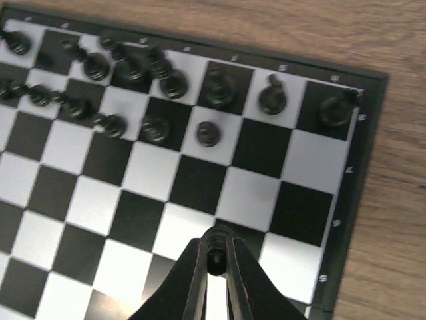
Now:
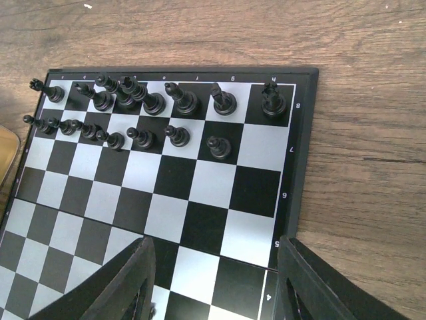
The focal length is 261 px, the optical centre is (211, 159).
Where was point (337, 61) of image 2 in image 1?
[401, 66]
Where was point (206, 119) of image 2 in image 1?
[244, 115]
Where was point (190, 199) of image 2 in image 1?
[216, 215]
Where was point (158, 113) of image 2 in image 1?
[178, 97]
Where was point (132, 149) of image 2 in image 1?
[137, 140]
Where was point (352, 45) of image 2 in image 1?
[421, 50]
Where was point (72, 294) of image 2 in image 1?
on the gripper
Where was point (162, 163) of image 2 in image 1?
[181, 165]
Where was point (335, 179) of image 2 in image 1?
[384, 205]
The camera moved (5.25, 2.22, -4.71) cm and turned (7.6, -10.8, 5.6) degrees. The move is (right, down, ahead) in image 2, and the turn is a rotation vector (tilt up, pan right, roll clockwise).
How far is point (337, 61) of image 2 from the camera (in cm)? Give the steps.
In image 1: (401, 66)
Lens distortion: small
With the camera's turn undone = (401, 66) rotated by (-7.6, 10.8, -5.6) degrees = (467, 69)
Shift in x = 467 - 337 = 130 px
Pixels from centre = 467 - 211 = 256 px
Depth = (focal length * move right - pixels from centre * move ahead) / shift = (261 * 5.25 - 256 * (-4.71)) / 130 = (1370.25 - (-1205.76)) / 130 = 2576.01 / 130 = 19.8 cm
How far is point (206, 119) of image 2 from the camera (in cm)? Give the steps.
In image 1: (244, 115)
Lens distortion: small
With the camera's turn undone = (244, 115) rotated by (-7.6, 10.8, -5.6) degrees = (292, 143)
Shift in x = 292 - 206 = 86 px
Pixels from centre = 292 - 211 = 81 px
Depth = (focal length * move right - pixels from centre * move ahead) / shift = (261 * 5.25 - 81 * (-4.71)) / 86 = (1370.25 - (-381.51)) / 86 = 1751.76 / 86 = 20.4 cm
